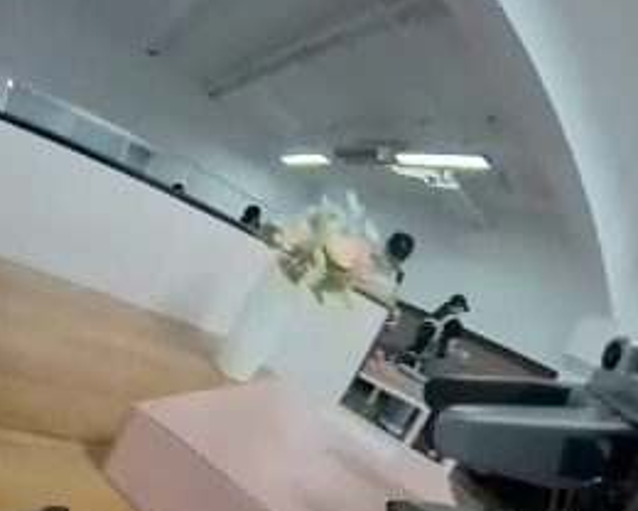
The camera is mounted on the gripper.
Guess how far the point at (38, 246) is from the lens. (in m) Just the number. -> 0.52
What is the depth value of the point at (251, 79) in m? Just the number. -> 5.03
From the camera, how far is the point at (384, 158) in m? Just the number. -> 4.85
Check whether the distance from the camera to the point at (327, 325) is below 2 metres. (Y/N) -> Y
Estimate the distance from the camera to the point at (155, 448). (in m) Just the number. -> 0.18
